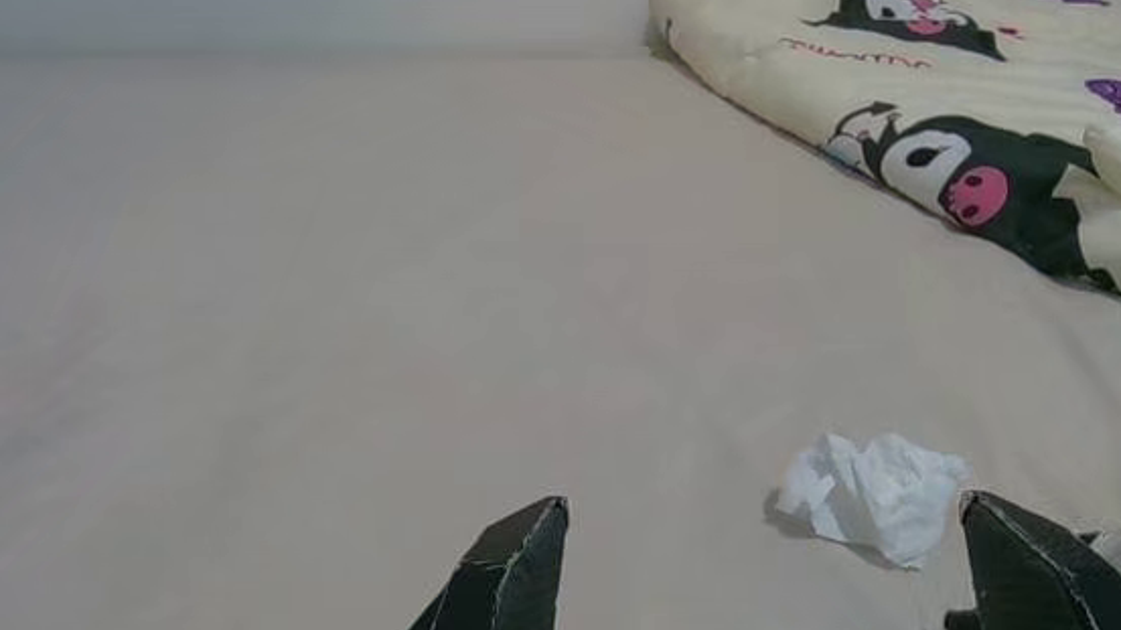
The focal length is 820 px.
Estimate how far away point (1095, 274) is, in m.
0.507
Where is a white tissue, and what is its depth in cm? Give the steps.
Position in the image: (884, 495)
Edges: (795, 462), (945, 517)
Span in the image = sqrt((945 - 795)^2 + (517 - 462)^2) = 160 px
Physical span ≈ 5.7 cm
Depth = focal length * physical span / span in the image = 820 * 5.7 / 160 = 29.2 cm
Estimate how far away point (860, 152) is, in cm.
64.9
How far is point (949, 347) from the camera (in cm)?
42.6
